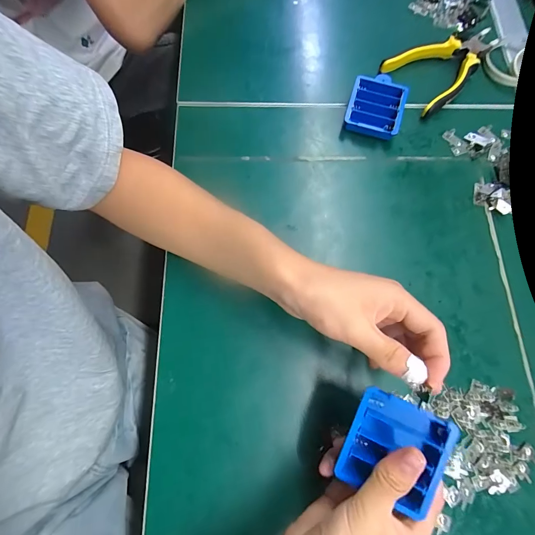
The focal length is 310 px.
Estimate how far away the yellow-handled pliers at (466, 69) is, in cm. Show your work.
Edges: (379, 73), (490, 28)
True size across the view ≈ 15.9 cm
Size in the image = √((490 − 379)² + (73 − 28)²) = 120 px
Distance from the camera = focal length × true size / size in the image = 310 × 15.9 / 120 = 41.1 cm
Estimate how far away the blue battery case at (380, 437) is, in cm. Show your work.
Edges: (436, 416), (395, 513)
True size across the view ≈ 7.7 cm
Size in the image = √((436 − 395)² + (513 − 416)²) = 105 px
Distance from the camera = focal length × true size / size in the image = 310 × 7.7 / 105 = 22.7 cm
